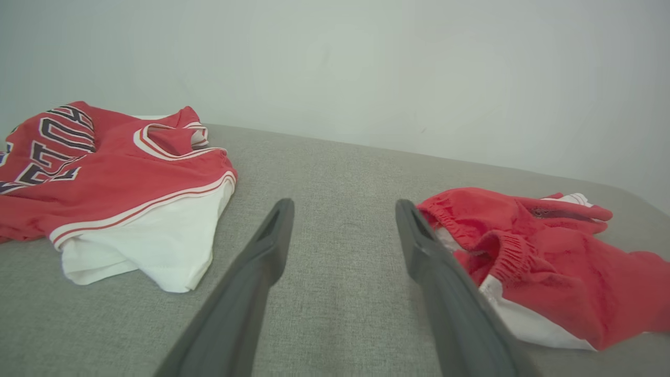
Operator: What's the distance from my viewpoint to the shorts at column 528, row 251? Use a full sentence.
Robot: The depth of the shorts at column 528, row 251 is 16.6 cm.
Operator: What's the distance from my viewpoint to pixel column 339, row 120? Use a full sentence.
Robot: The depth of pixel column 339, row 120 is 62.4 cm.
Operator: What's the distance from my viewpoint to the jersey at column 105, row 172? Use a full sentence.
Robot: The depth of the jersey at column 105, row 172 is 25.1 cm.
Operator: What's the distance from my viewpoint to pixel column 114, row 89? Use a full sentence.
Robot: The depth of pixel column 114, row 89 is 57.7 cm.
Operator: What's the distance from my viewpoint to pixel column 414, row 131? Use a full sentence.
Robot: The depth of pixel column 414, row 131 is 64.2 cm.
Operator: What's the distance from my viewpoint to pixel column 194, row 95? Use a full sentence.
Robot: The depth of pixel column 194, row 95 is 58.8 cm.
Operator: Give me the depth of pixel column 527, row 275. Use a full sentence.
Robot: The depth of pixel column 527, row 275 is 15.7 cm.
Operator: Would you say pixel column 378, row 209 is behind pixel column 360, row 264, depth-wise, from the camera's view? (yes/no)
Robot: yes
